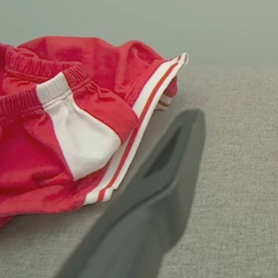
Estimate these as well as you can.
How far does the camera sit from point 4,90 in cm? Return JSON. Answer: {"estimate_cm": 32.8}
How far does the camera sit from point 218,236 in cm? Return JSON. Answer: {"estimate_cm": 25.6}
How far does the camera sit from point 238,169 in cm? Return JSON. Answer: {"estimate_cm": 30.0}
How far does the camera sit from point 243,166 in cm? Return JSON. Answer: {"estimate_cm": 30.0}
